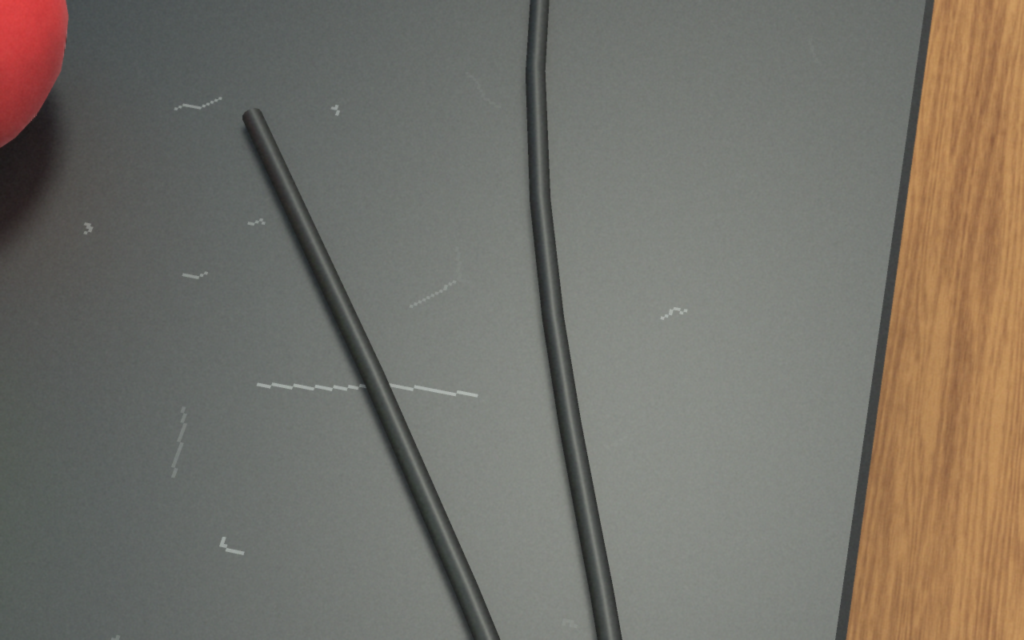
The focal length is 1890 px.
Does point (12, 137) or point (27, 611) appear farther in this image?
point (12, 137)

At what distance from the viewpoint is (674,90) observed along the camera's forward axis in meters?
0.387

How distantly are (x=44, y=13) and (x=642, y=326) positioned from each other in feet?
0.413

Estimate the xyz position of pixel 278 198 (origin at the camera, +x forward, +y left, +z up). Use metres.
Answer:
(0.369, 0.046, 0.024)

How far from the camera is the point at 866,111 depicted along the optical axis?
384 millimetres

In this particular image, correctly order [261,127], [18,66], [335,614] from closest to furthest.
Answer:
[335,614] → [18,66] → [261,127]

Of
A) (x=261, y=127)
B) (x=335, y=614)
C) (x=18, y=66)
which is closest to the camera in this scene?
(x=335, y=614)

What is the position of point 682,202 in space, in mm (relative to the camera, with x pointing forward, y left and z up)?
(371, -34, 23)

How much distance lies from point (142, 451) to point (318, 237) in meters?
0.054

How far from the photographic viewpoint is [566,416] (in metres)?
0.340

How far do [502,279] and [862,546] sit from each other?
791mm

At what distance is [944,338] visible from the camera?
46.90 inches

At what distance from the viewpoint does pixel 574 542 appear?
0.330 meters

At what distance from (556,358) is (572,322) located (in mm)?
12

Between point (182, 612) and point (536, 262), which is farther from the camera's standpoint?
point (536, 262)

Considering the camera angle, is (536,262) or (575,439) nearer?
(575,439)

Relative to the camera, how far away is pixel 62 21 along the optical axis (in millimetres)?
361

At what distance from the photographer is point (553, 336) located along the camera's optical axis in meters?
0.349

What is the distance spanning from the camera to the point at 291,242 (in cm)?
36.6

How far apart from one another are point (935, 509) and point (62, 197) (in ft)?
2.748

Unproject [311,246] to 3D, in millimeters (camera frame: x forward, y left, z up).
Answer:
(360, 38, 14)

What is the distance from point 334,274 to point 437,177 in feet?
0.106

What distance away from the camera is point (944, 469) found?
113.9cm
